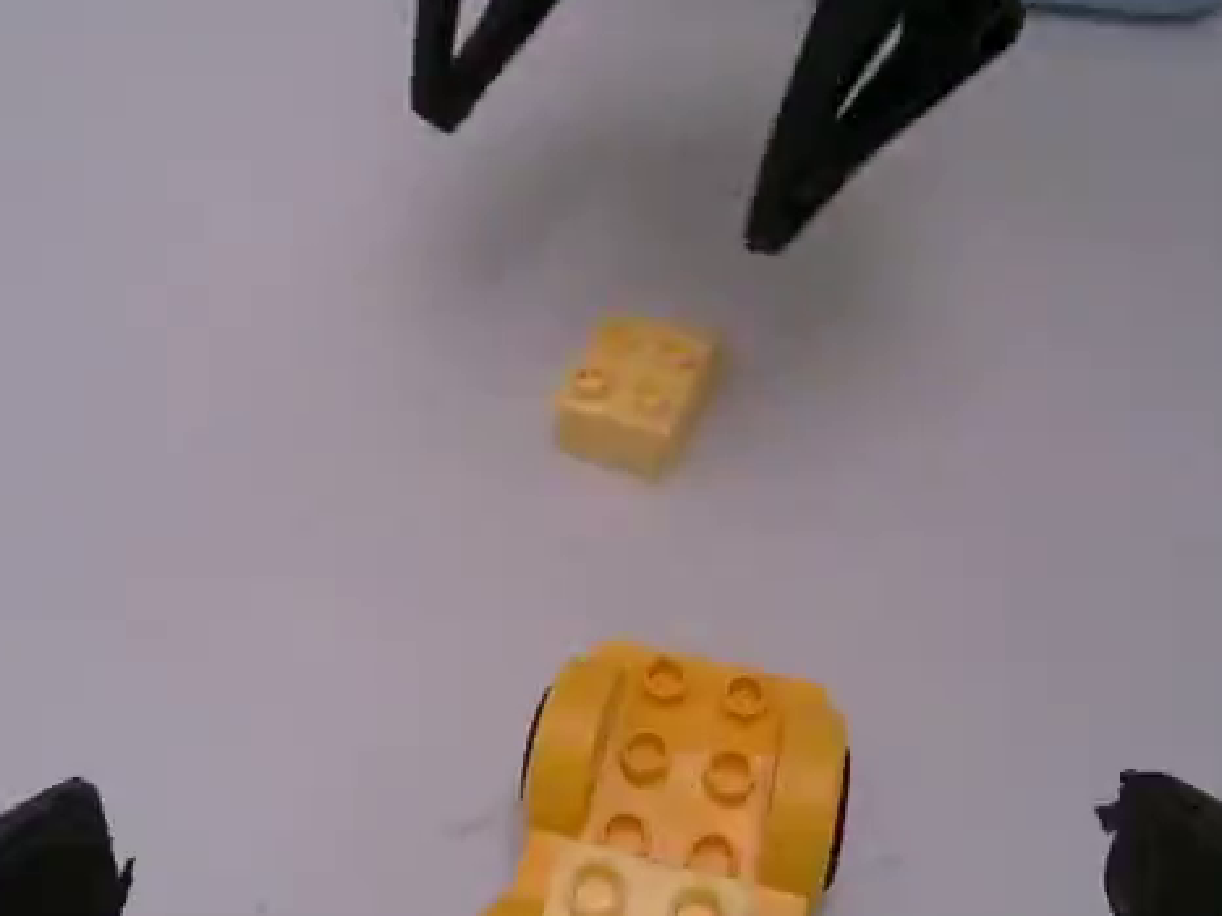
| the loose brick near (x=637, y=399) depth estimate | 26 centimetres. |
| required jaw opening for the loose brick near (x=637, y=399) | 3 centimetres. |
